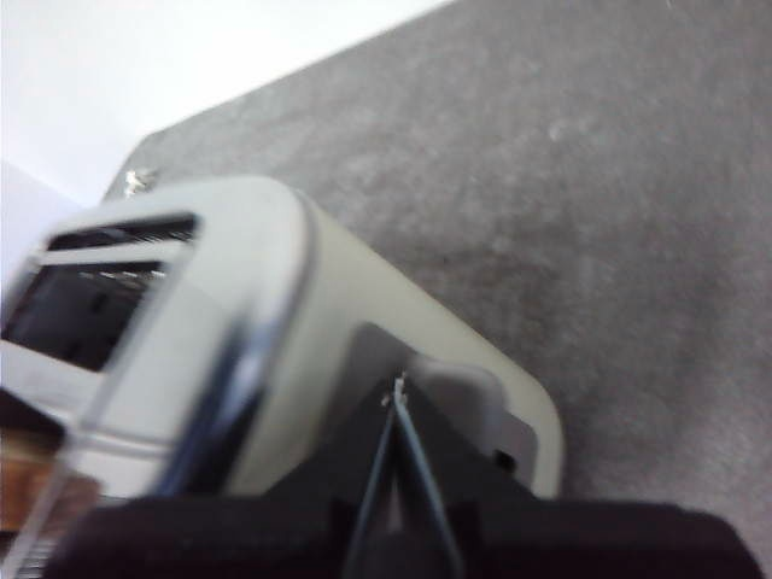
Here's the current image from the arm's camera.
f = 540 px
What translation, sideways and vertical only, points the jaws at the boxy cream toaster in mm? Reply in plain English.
To aim the arm at the boxy cream toaster, jog it 49 mm left and 16 mm up.
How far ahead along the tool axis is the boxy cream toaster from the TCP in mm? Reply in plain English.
Only counting the approach direction, the boxy cream toaster is forward of the fingertip plane by 16 mm.
